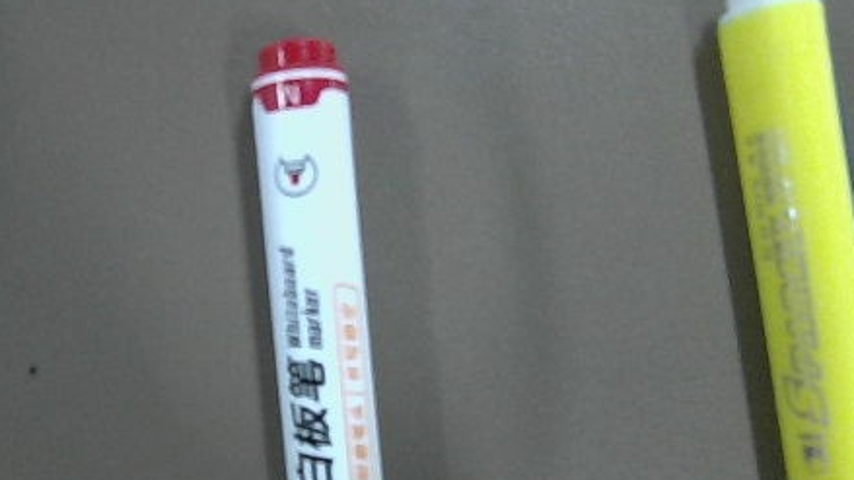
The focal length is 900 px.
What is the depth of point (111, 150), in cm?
15.2
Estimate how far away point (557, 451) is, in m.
0.152
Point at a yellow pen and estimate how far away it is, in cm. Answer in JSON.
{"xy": [819, 409], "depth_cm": 14.1}
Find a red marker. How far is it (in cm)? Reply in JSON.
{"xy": [325, 444], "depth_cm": 13.6}
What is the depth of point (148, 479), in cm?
15.1
